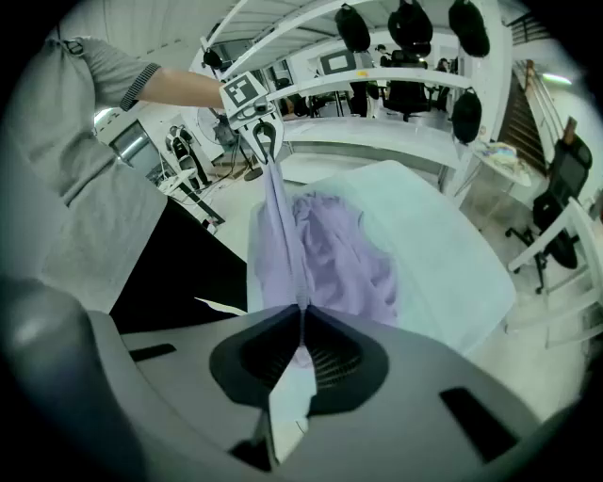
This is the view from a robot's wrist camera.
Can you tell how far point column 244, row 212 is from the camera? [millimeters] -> Close to 1726 mm.
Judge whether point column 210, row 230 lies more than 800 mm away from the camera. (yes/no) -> yes
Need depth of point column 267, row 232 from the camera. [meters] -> Around 0.409 m.
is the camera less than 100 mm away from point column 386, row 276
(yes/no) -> no
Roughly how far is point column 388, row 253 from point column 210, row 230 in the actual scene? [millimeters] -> I'd say 1901 mm.
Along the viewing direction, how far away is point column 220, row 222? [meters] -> Somewhere near 1.714 m.
